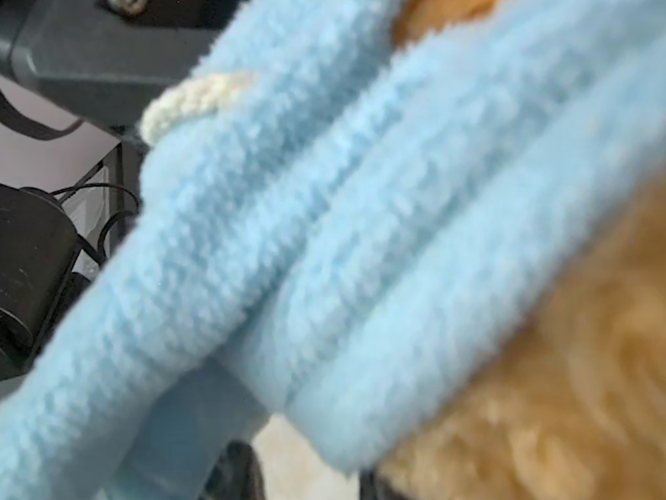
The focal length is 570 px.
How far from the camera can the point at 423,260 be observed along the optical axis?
6.3 cm

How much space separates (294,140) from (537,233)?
0.03m

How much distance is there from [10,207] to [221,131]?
0.29 m

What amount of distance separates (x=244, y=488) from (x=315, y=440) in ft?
0.07

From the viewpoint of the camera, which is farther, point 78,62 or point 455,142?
point 78,62

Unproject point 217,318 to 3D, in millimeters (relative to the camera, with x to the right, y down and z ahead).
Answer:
(-14, 7, 69)

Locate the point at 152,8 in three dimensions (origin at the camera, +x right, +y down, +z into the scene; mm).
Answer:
(-34, -42, 98)

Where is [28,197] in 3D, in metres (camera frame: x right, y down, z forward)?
(-0.175, -0.029, 0.316)

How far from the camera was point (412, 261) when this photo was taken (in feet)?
0.21

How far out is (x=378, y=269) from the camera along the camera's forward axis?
0.06 meters

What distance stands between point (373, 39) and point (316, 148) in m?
0.01

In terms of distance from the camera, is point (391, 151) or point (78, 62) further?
point (78, 62)

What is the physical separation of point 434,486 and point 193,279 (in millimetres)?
36

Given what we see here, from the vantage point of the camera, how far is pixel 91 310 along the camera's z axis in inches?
2.75

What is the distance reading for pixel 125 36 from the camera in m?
0.09

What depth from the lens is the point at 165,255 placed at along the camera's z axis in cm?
6.6

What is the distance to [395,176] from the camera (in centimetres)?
6.1

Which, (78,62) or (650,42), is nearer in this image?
(650,42)

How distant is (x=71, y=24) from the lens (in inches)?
3.62

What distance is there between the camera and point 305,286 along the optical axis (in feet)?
0.22

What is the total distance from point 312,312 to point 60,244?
11.57 inches
